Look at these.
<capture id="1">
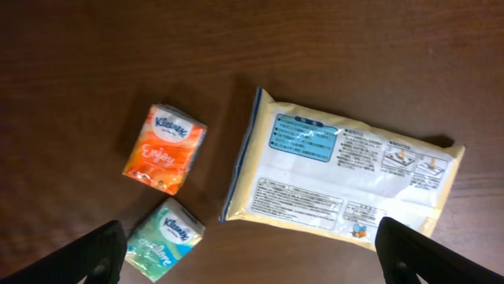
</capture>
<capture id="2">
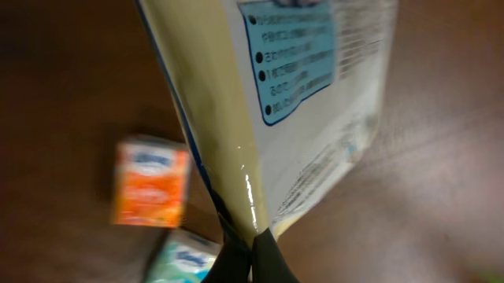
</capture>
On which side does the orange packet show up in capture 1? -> left
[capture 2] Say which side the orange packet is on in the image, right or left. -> left
